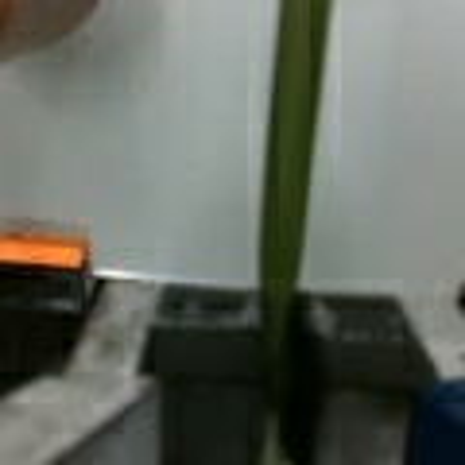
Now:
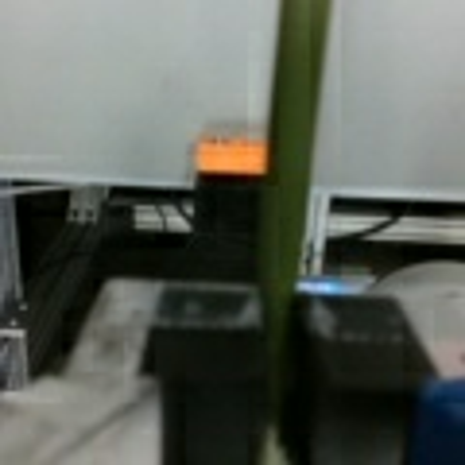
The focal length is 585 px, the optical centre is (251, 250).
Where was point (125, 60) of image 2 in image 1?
out of view
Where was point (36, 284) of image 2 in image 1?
out of view
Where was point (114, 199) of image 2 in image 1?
hidden
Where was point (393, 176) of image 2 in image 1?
[159, 267]
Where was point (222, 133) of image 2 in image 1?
[18, 229]
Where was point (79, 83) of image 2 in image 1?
out of view
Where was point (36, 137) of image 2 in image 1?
out of view
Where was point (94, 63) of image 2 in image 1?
out of view
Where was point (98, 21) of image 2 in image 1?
out of view
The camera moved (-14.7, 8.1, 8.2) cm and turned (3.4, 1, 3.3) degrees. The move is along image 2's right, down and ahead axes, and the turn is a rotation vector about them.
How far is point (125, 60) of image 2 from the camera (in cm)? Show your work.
Same point in image 1: out of view, so can't triangulate
Depth by eye: about 29.6 cm
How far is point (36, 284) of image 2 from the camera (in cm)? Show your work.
Same point in image 1: out of view, so can't triangulate
Depth by eye: about 85.3 cm
